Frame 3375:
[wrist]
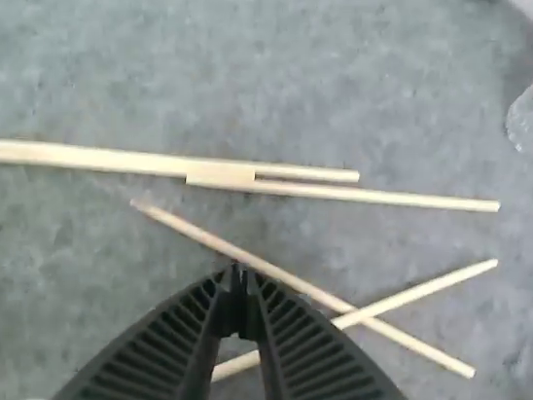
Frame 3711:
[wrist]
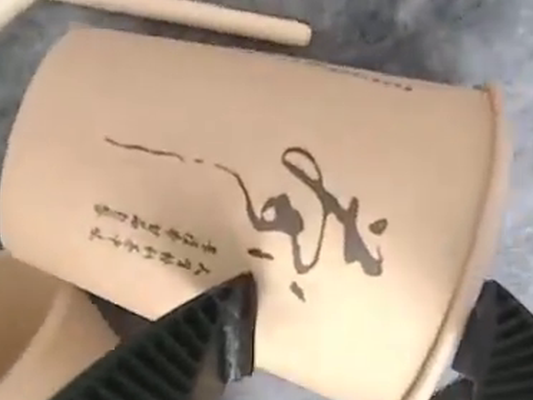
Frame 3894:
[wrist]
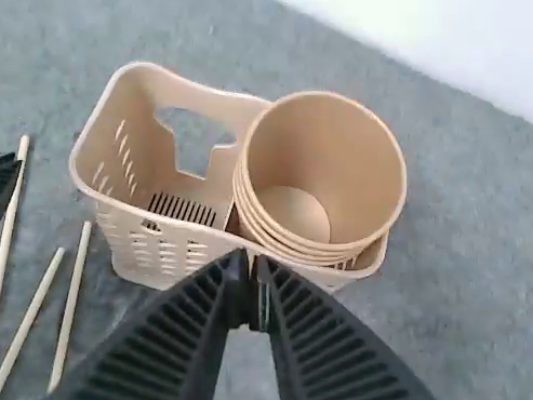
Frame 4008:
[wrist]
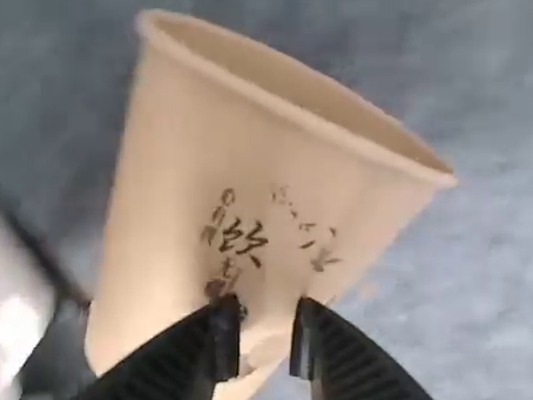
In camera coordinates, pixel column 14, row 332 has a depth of 172 millimeters.
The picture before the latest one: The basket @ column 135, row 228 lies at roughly 250 millimeters from the camera.
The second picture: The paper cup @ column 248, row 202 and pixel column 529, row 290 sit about 97 millimeters from each other.
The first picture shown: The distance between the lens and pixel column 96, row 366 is 86 millimeters.
